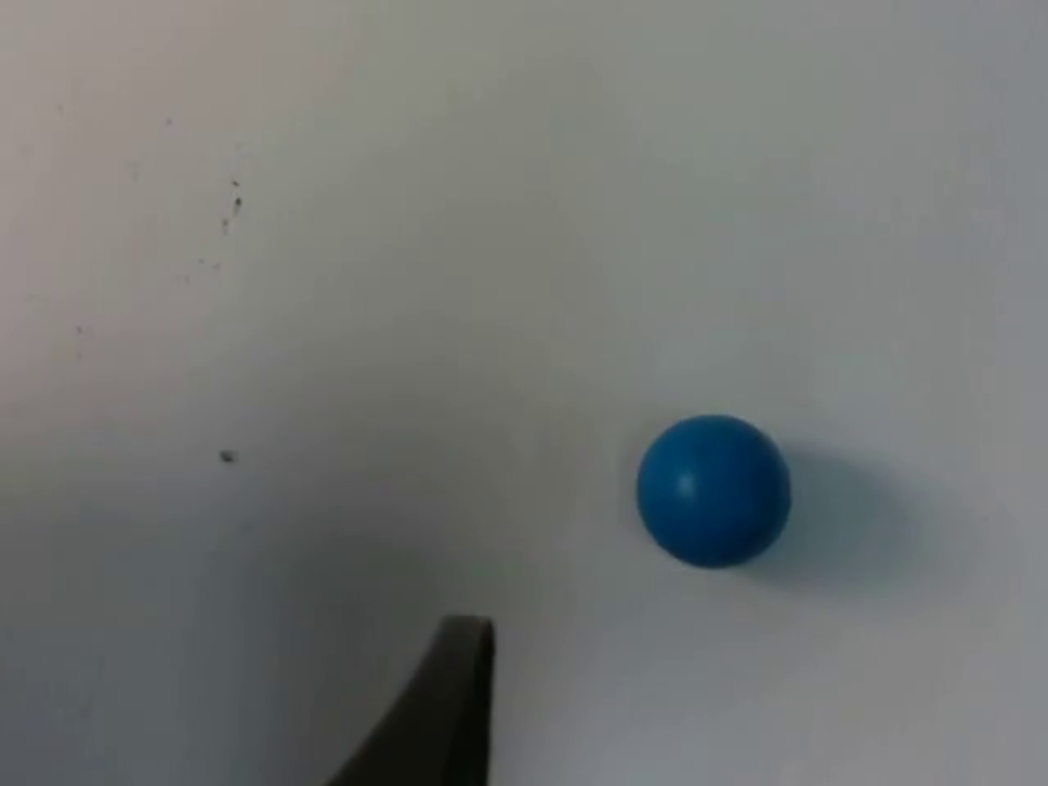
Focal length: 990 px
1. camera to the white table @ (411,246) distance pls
312mm
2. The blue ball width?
40mm
